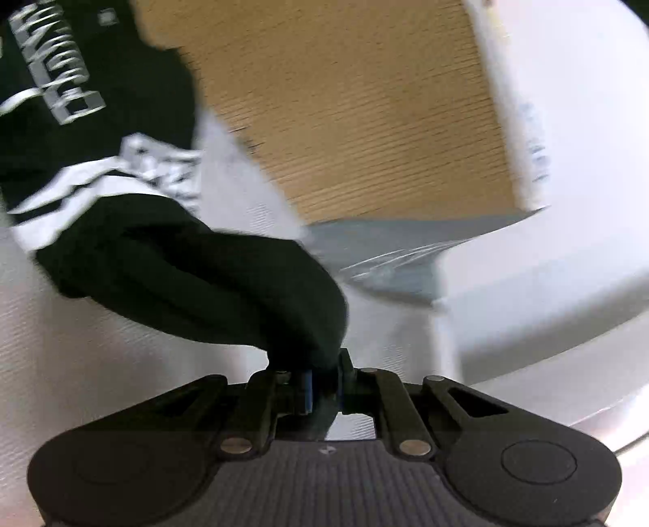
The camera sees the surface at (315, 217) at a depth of 34.8 centimetres.
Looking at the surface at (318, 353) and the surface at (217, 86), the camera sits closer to the surface at (318, 353).
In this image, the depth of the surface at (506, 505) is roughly 3.3 centimetres.
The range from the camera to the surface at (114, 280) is 11.6 centimetres.
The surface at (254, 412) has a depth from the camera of 6.6 centimetres.
